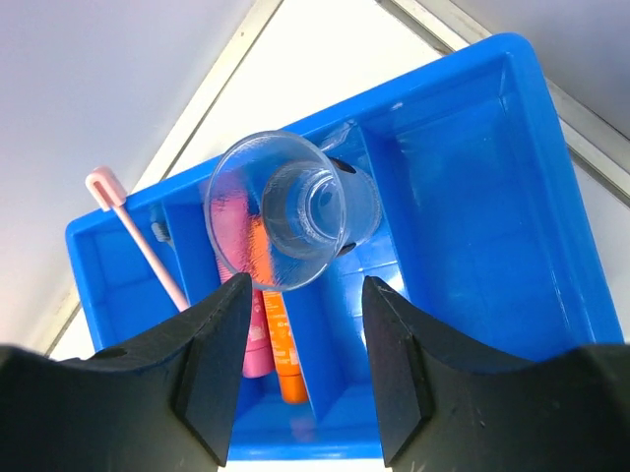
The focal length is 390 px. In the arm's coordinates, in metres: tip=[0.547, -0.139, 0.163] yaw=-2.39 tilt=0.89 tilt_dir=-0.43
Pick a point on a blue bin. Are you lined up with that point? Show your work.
Blue bin: pixel (482, 240)
Going straight down, the gripper lands at: (394, 248)
Error right in the image ~ 0.061 m
Error up in the image ~ 0.008 m
Image right, in the arm's axes = (cos(yaw), sin(yaw)) = (cos(-2.39), sin(-2.39)) = (-0.731, -0.683)
Image up, in the arm's axes = (-sin(yaw), cos(yaw)) = (0.683, -0.731)
Move = error right * image right + error up * image up = 0.061 * (-0.731, -0.683) + 0.008 * (0.683, -0.731) = (-0.039, -0.048) m
Goal = tip + move = (0.547, -0.139) + (-0.039, -0.048) = (0.508, -0.187) m
Length of the move = sqrt((-0.039)**2 + (-0.048)**2) = 0.062 m
Lined up (within 0.02 m)? 0.062 >= 0.02, so no
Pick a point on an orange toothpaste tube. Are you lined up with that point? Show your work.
Orange toothpaste tube: pixel (283, 346)
Going straight down, the gripper lands at: (394, 248)
Error right in the image ~ -0.078 m
Error up in the image ~ -0.078 m
Image right, in the arm's axes = (cos(yaw), sin(yaw)) = (cos(-2.39), sin(-2.39)) = (-0.731, -0.683)
Image up, in the arm's axes = (-sin(yaw), cos(yaw)) = (0.683, -0.731)
Move = error right * image right + error up * image up = -0.078 * (-0.731, -0.683) + (-0.078) * (0.683, -0.731) = (0.004, 0.110) m
Goal = tip + move = (0.547, -0.139) + (0.004, 0.110) = (0.551, -0.029) m
Length of the move = sqrt(0.004**2 + 0.110**2) = 0.110 m
Lined up (within 0.02 m)? 0.110 >= 0.02, so no
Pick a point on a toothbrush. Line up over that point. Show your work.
Toothbrush: pixel (103, 186)
Going straight down, the gripper lands at: (394, 248)
Error right in the image ~ -0.178 m
Error up in the image ~ 0.043 m
Image right, in the arm's axes = (cos(yaw), sin(yaw)) = (cos(-2.39), sin(-2.39)) = (-0.731, -0.683)
Image up, in the arm's axes = (-sin(yaw), cos(yaw)) = (0.683, -0.731)
Move = error right * image right + error up * image up = -0.178 * (-0.731, -0.683) + 0.043 * (0.683, -0.731) = (0.159, 0.090) m
Goal = tip + move = (0.547, -0.139) + (0.159, 0.090) = (0.706, -0.049) m
Length of the move = sqrt(0.159**2 + 0.090**2) = 0.183 m
Lined up before the move (within 0.02 m)? 0.183 >= 0.02, so no
